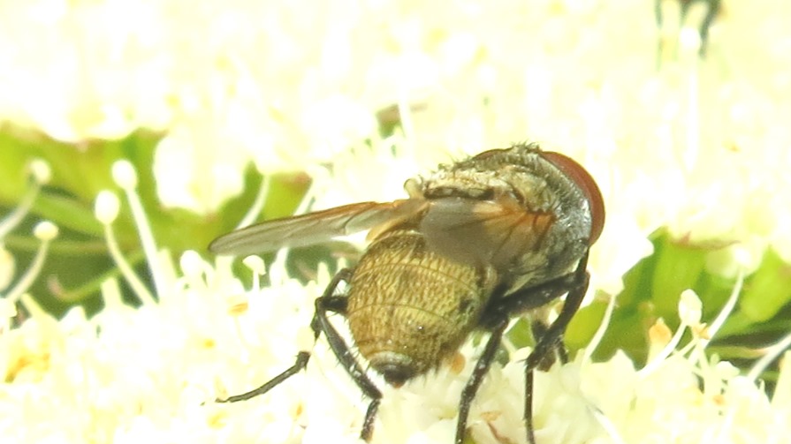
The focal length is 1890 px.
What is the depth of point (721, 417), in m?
0.054
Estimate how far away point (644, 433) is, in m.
0.053
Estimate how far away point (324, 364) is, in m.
0.054
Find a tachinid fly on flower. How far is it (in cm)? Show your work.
Location: (449, 272)
Edge pixels: (224, 400), (604, 210)
Size in pixels = √((604 − 224)² + (400 − 210)²) = 425 px
Actual size ≈ 1.1 cm
Depth = focal length × actual size / size in pixels = 1890 × 1.1 / 425 = 4.9 cm
